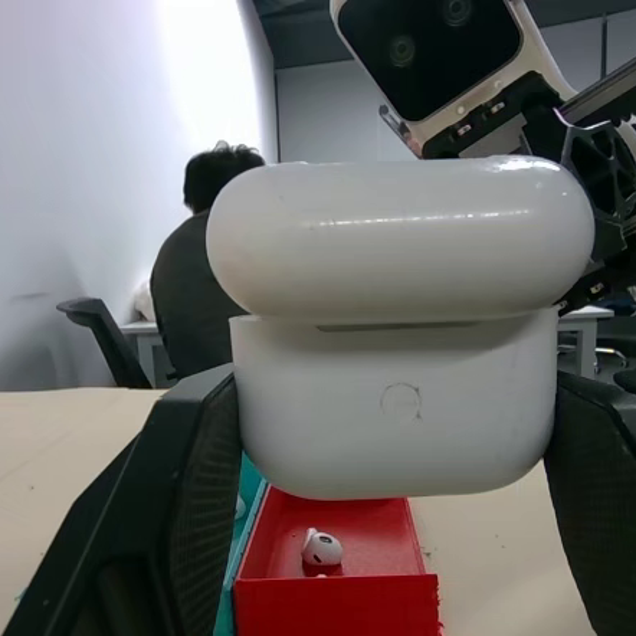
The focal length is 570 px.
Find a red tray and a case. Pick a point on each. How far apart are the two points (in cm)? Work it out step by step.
Red tray: at (341, 587), depth ≈ 21.4 cm
Case: at (397, 338), depth ≈ 8.5 cm
Offset across the image ≈ 9.4 cm
Depth offset = 21.4 − 8.5 = 12.9 cm
Total distance = √(offset across the image² + depth offset²) = √(9.4² + 12.9²) = 16.0 cm
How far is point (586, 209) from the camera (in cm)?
7.8
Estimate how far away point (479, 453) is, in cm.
8.4
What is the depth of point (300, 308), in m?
0.077
